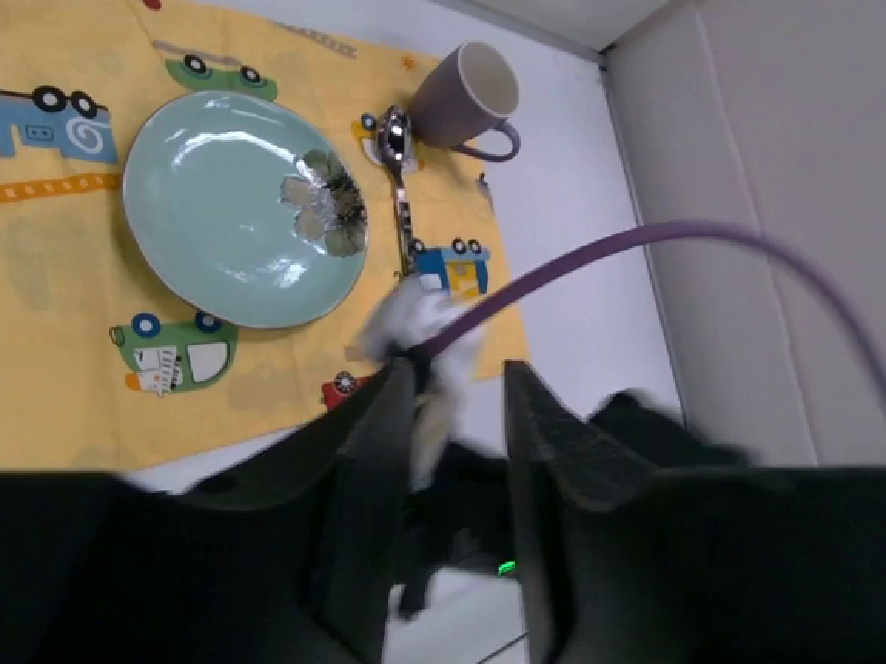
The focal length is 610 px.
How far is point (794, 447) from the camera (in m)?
0.817
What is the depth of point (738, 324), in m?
0.862
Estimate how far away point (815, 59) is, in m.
0.772
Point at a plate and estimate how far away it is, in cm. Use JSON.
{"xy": [236, 210], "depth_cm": 47.7}
